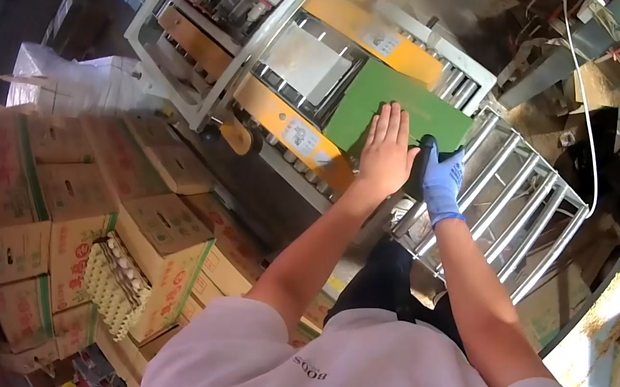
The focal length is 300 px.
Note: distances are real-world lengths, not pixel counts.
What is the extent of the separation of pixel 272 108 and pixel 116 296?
880mm

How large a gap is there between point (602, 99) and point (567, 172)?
63.1 centimetres

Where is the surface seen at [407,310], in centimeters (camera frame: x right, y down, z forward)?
(19.1, 24.7, 55.4)

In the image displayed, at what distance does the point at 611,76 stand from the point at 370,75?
78.8 cm

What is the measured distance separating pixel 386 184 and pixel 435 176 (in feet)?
0.282

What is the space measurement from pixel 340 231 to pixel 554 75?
2.859 ft

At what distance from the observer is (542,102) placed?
3.343 ft

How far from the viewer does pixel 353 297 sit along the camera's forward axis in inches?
26.53

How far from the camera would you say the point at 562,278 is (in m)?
0.795

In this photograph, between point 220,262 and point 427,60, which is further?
point 220,262

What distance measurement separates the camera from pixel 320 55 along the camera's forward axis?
0.581 m

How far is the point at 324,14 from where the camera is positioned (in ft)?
1.861

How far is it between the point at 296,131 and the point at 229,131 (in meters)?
0.171

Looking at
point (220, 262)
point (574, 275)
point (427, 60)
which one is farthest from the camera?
point (220, 262)

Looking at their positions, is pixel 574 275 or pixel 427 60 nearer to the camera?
pixel 427 60

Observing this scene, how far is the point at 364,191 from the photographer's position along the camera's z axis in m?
0.482

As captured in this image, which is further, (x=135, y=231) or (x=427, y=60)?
(x=135, y=231)

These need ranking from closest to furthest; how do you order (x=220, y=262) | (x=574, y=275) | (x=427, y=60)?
(x=427, y=60) → (x=574, y=275) → (x=220, y=262)

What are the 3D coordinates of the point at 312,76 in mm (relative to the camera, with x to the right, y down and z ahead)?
(0, -246, 593)

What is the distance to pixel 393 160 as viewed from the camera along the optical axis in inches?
19.72

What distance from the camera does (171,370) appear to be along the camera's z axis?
0.599ft

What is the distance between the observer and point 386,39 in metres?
0.537

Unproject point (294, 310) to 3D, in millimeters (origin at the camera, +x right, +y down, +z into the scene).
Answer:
(-28, 175, 422)
